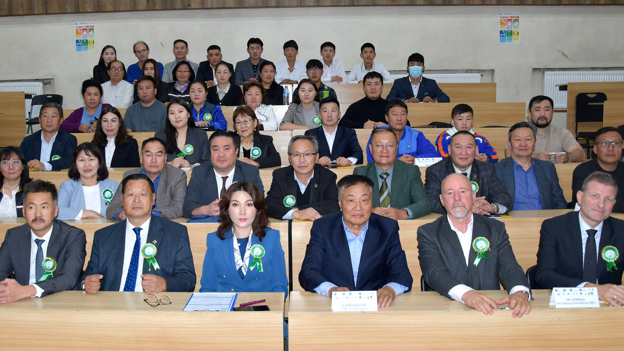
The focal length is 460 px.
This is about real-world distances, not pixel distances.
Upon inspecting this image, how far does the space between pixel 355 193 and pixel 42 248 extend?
1526 mm

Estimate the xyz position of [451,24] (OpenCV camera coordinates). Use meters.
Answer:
(2.27, -2.46, 7.48)

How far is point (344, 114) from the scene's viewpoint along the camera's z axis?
5.42 meters

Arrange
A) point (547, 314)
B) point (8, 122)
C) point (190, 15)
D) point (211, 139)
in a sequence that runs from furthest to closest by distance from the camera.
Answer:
point (190, 15) → point (8, 122) → point (211, 139) → point (547, 314)

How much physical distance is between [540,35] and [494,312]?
7213 millimetres

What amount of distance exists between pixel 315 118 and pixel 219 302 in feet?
9.62

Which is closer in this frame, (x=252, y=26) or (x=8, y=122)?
(x=8, y=122)

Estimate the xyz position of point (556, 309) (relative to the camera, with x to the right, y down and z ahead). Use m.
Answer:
(0.87, 0.48, 1.64)

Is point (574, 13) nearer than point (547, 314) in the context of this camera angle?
No

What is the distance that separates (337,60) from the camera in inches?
270

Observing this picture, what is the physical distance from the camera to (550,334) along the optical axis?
163cm

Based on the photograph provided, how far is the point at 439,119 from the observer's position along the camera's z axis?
5.27 meters

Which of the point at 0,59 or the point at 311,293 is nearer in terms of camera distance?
the point at 311,293

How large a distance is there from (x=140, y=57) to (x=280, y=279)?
525 centimetres

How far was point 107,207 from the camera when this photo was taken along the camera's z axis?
10.1ft

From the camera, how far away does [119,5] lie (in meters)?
7.36

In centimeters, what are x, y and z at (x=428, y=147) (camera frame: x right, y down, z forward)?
(103, -24, 404)

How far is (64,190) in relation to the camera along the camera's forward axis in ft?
10.1

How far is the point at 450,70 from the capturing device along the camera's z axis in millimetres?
7578

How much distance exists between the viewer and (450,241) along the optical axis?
212cm

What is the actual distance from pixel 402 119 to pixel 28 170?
292 centimetres

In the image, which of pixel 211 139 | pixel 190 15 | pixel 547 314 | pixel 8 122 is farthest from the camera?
pixel 190 15

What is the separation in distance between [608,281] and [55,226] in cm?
266
